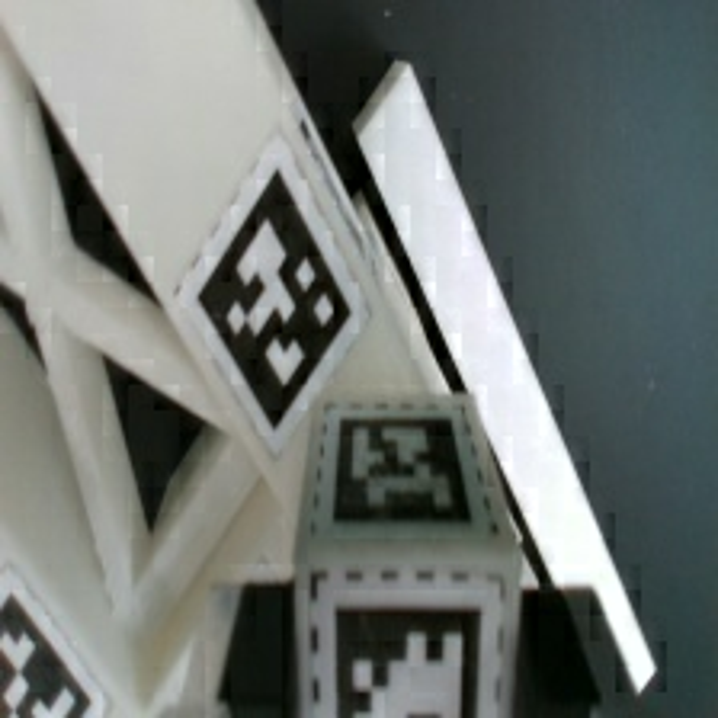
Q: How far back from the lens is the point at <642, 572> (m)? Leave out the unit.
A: 0.227
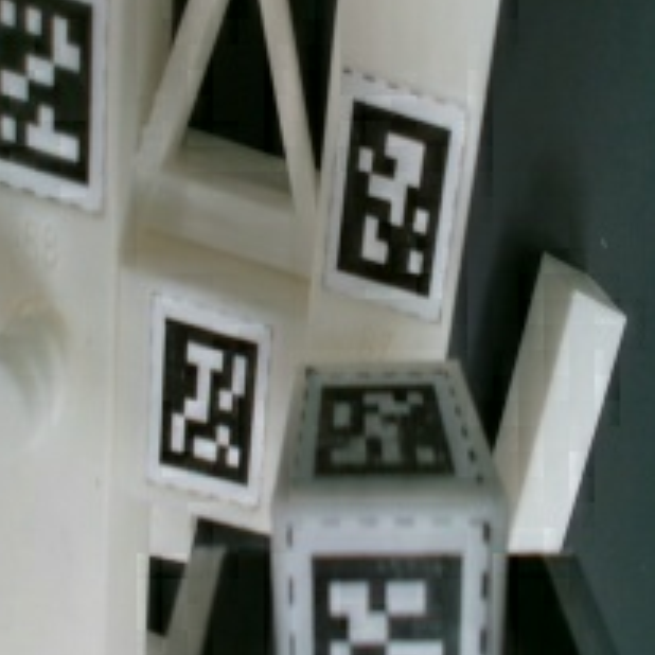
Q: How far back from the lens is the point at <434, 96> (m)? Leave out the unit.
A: 0.096
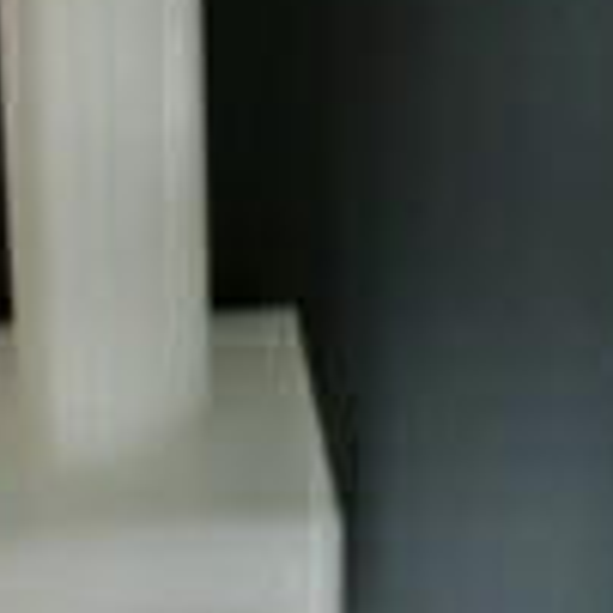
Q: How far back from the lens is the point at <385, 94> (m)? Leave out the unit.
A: 0.094
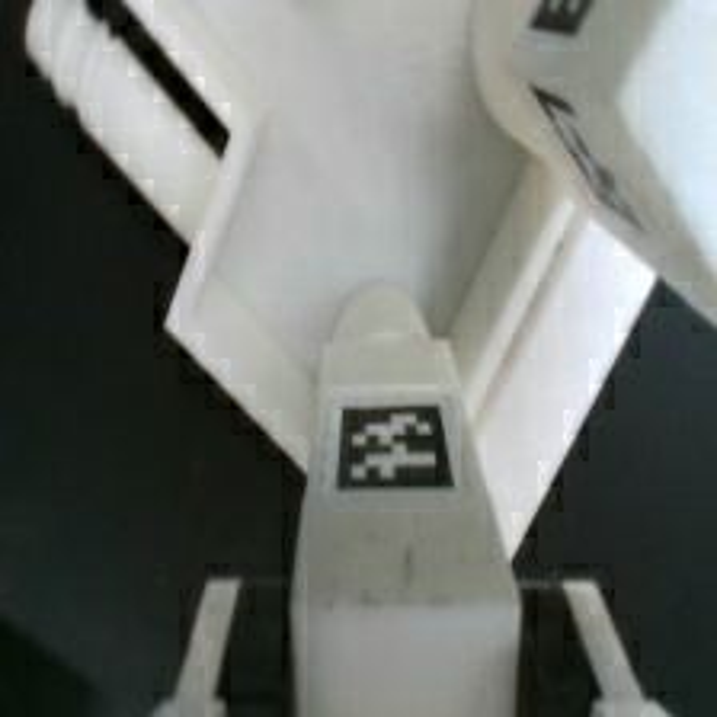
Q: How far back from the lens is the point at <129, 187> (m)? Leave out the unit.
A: 0.140
